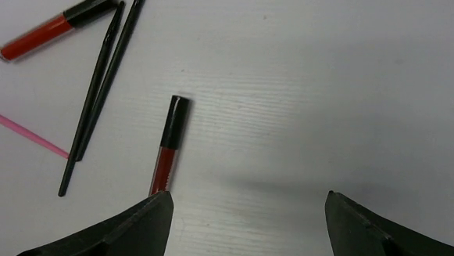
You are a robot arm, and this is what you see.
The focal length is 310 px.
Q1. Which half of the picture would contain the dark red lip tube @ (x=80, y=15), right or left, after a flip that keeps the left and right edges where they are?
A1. Left.

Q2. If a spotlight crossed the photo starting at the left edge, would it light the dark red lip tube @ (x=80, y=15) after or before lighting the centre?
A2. Before.

